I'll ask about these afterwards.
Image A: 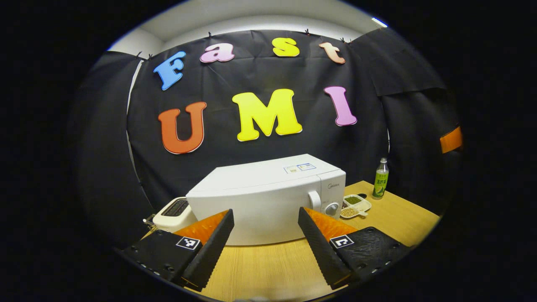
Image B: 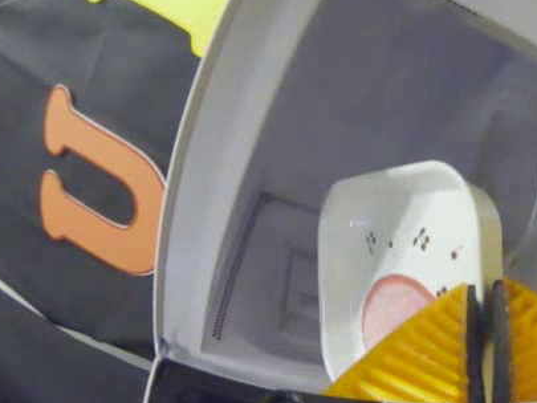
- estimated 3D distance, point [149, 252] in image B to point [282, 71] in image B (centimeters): 67.6
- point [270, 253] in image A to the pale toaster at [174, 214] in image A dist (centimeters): 30.5
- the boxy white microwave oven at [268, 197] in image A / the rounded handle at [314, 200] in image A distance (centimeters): 9.8
